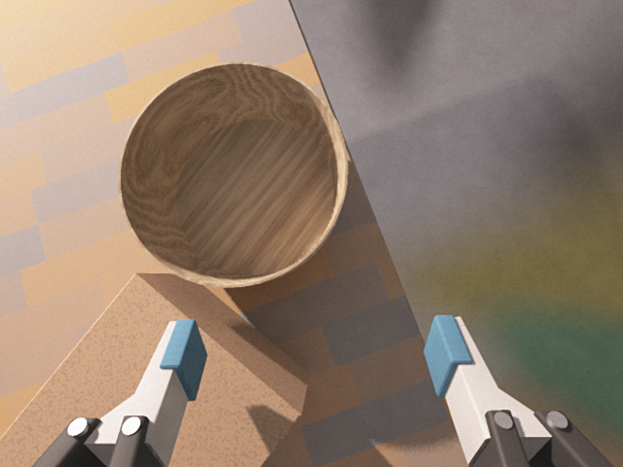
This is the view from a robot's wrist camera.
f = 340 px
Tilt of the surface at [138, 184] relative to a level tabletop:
88°
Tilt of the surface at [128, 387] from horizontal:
0°
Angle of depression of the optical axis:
82°
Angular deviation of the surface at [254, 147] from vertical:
90°
